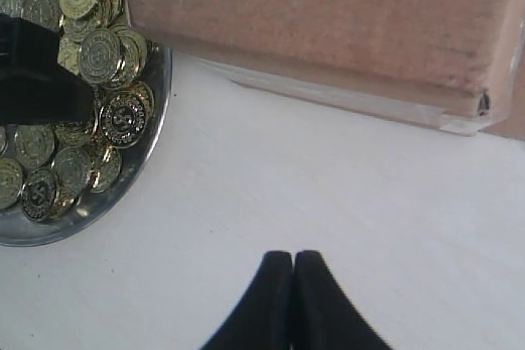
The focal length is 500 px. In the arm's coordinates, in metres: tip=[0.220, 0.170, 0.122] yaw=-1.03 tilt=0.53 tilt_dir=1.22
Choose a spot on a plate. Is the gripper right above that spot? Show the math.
Plate: pixel (8, 229)
Going straight down, the gripper lands at: (379, 227)
Gap right in the picture ≈ -0.229 m
Gap up in the picture ≈ -0.012 m
Picture right, in the arm's axes = (cos(yaw), sin(yaw)) = (cos(-1.03), sin(-1.03)) = (0.515, -0.857)
Picture up, in the arm's axes = (-sin(yaw), cos(yaw)) = (0.857, 0.515)
Move = gap right × picture right + gap up × picture up = -0.229 × (0.515, -0.857) + (-0.012) × (0.857, 0.515) = (-0.128, 0.190) m
Target = tip + move = (0.220, 0.170) + (-0.128, 0.190) = (0.092, 0.360) m
Distance to move = √((-0.128)² + 0.190²) = 0.229 m
Lined up (within 0.02 m)? 0.229 ≥ 0.02, so no
